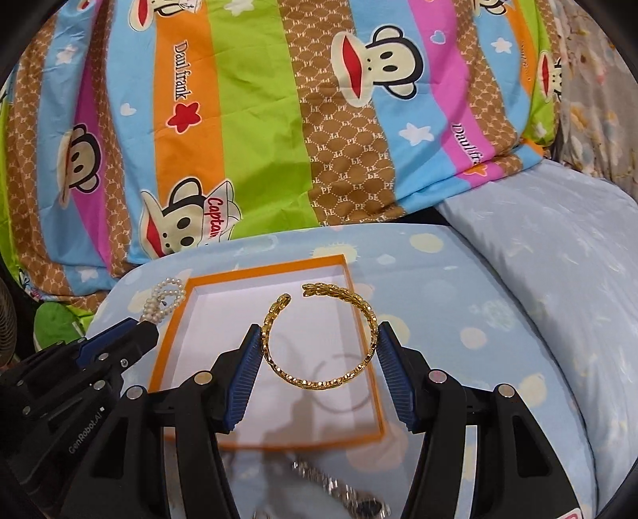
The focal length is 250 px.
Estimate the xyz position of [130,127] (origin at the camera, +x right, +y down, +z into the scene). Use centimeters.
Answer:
(-36.6, -27.1, 31.1)

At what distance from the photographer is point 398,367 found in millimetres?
85

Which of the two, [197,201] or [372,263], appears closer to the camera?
[372,263]

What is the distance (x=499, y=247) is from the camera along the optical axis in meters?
0.26

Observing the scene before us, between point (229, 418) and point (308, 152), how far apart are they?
1.340ft

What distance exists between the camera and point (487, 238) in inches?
10.84

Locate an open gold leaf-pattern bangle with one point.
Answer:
[319, 379]

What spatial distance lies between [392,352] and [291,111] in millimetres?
416

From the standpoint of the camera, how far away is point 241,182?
1.265ft

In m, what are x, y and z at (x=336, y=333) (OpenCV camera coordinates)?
(0.016, 0.065, 0.242)

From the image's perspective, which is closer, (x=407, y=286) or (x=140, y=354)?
(x=140, y=354)

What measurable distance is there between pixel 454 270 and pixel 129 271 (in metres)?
0.58

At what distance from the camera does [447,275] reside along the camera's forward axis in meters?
0.28

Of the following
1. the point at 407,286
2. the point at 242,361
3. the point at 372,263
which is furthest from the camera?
the point at 372,263

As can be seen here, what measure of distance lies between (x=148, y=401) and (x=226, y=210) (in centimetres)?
39.2

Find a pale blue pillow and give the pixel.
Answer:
(558, 260)

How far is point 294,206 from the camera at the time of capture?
0.39 metres

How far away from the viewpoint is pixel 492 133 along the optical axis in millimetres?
384

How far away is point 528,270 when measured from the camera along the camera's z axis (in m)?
0.22
